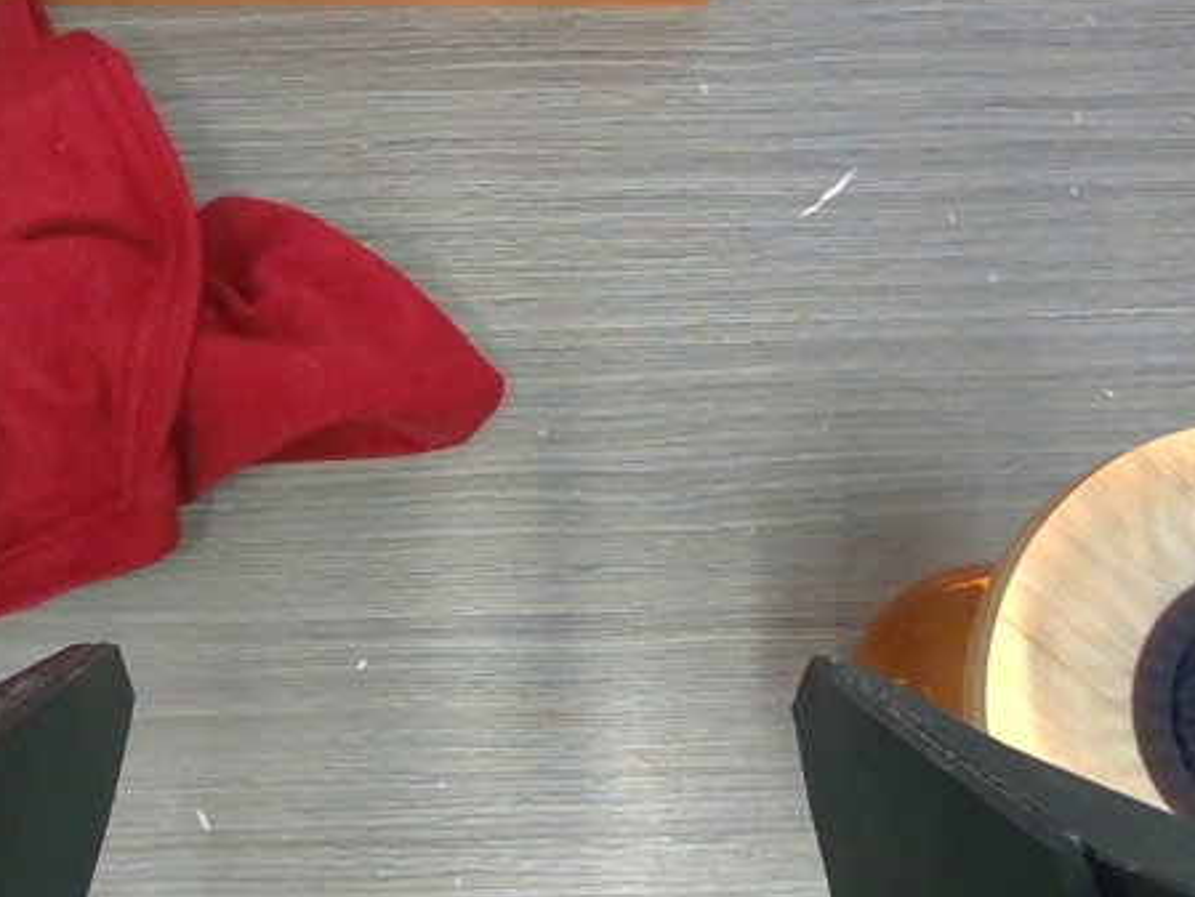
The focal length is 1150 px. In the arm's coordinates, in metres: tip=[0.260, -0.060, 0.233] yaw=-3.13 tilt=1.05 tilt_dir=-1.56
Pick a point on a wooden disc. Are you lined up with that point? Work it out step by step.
Wooden disc: at (1119, 562)
Where the gripper would land, going straight down: (459, 725)
Offset right in the picture ≈ 0.133 m
Offset up in the picture ≈ 0.028 m
Picture right, in the arm's axes = (cos(yaw), sin(yaw)) = (cos(-3.13), sin(-3.13)) = (-1.000, -0.012)
Picture up, in the arm's axes = (-sin(yaw), cos(yaw)) = (0.012, -1.000)
Move = offset right × picture right + offset up × picture up = 0.133 × (-1.000, -0.012) + 0.028 × (0.012, -1.000) = (-0.133, -0.030) m
New position = tip + move = (0.260, -0.060) + (-0.133, -0.030) = (0.127, -0.090) m
Length of the move = √((-0.133)² + (-0.030)²) = 0.136 m
Lined up (within 0.02 m)? 0.136 ≥ 0.02, so no
